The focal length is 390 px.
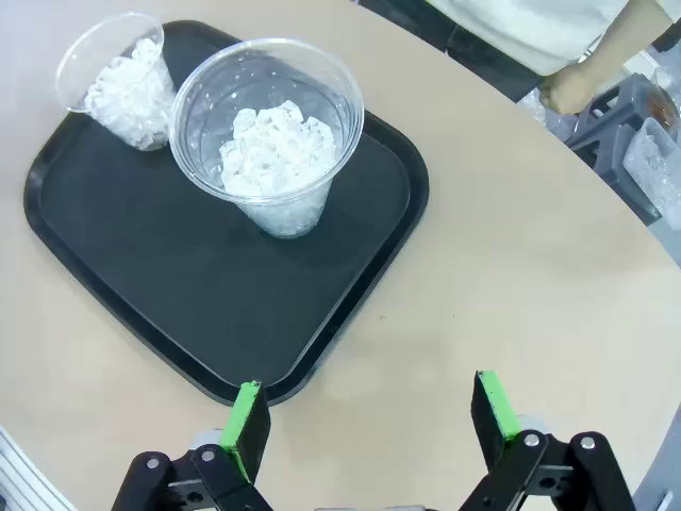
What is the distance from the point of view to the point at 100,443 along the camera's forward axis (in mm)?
298

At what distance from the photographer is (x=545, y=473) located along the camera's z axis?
0.09 metres

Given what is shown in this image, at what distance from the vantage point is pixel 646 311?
0.929 ft

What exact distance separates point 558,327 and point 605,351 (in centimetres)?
6.0

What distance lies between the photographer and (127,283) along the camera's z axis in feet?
1.06

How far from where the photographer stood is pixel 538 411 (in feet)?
0.92

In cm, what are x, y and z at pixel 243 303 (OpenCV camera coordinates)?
(-7.4, 2.9, 31.4)

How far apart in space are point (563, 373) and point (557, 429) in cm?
5.0

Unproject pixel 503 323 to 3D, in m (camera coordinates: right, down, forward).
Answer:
(0.139, 0.044, 0.291)

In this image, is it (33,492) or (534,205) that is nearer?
(534,205)

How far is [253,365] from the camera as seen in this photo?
303mm

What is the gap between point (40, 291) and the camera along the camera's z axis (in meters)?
0.33

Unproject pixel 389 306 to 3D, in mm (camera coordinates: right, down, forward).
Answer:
(46, 30, 305)

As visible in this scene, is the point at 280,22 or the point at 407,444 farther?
the point at 280,22

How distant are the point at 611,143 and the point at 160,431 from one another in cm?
141.7

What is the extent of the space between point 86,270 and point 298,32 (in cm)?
32.1

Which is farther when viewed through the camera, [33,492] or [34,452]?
[33,492]

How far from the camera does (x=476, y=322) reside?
294 mm

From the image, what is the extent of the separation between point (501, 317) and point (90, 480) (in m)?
0.41

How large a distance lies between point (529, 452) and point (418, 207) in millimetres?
243

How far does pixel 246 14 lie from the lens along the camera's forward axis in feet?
1.20
